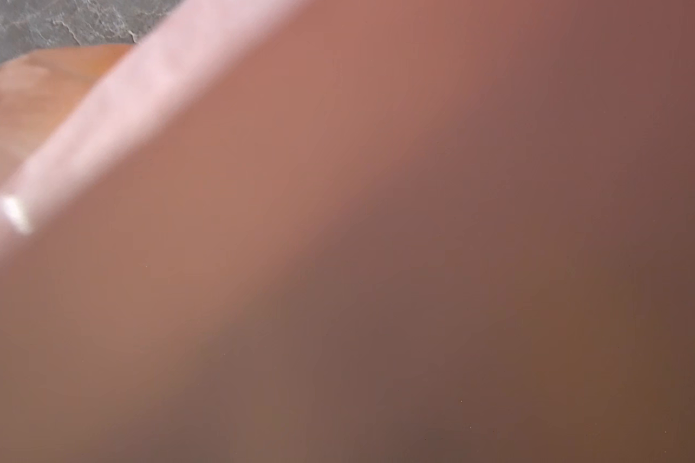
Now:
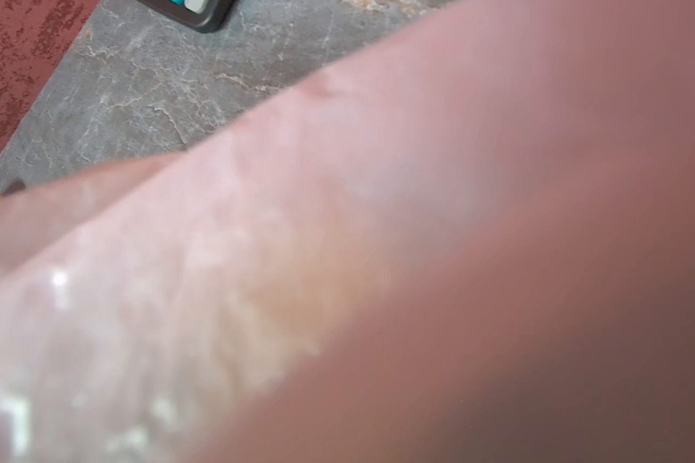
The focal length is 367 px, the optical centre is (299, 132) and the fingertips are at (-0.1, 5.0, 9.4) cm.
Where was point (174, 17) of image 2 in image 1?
out of view
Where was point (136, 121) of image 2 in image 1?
[33, 37]
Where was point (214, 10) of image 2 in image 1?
out of view
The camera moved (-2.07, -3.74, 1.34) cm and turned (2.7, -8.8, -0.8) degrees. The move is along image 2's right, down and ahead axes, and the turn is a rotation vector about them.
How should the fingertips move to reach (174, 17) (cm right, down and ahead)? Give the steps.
In image 1: out of view, so can't triangulate
Estimated depth ≈ 21.8 cm
Right of the camera ≈ -7.5 cm
Down from the camera ≈ -6.4 cm
From the fingertips = (right, down, depth) - fingertips = (-7.5, -6.4, 21.8) - (-0.1, 5.0, 9.4) = (-7.4, -11.4, 12.4) cm
Is that point where the fingertips would close? no
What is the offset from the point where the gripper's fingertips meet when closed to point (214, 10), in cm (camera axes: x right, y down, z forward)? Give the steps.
In image 1: out of view, so can't triangulate
Estimated depth ≈ 20.0 cm
Right of the camera ≈ -4.6 cm
Down from the camera ≈ -6.2 cm
From the fingertips = (right, down, depth) - fingertips = (-4.6, -6.2, 20.0) - (-0.1, 5.0, 9.4) = (-4.5, -11.2, 10.6) cm
Is that point where the fingertips would close? no
